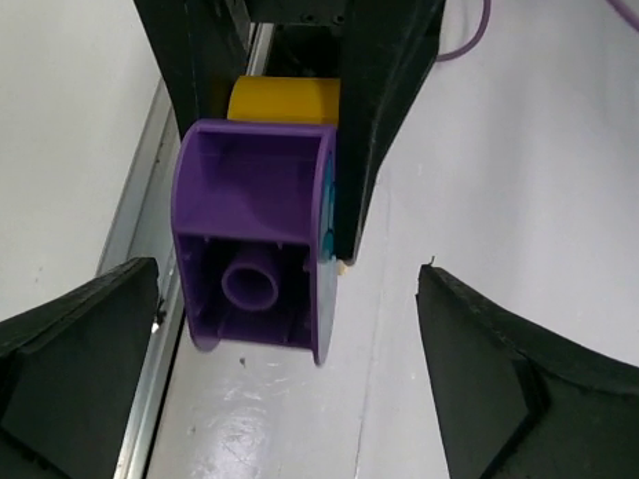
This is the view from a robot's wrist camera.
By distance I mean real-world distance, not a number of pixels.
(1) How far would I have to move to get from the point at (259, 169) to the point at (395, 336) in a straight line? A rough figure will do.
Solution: 35 centimeters
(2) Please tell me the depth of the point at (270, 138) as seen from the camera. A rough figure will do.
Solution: 12 centimeters
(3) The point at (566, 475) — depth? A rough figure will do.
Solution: 7 centimeters
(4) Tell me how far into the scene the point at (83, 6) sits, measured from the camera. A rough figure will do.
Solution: 39 centimeters
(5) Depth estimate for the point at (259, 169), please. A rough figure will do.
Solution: 12 centimeters
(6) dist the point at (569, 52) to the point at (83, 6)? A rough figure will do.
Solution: 53 centimeters
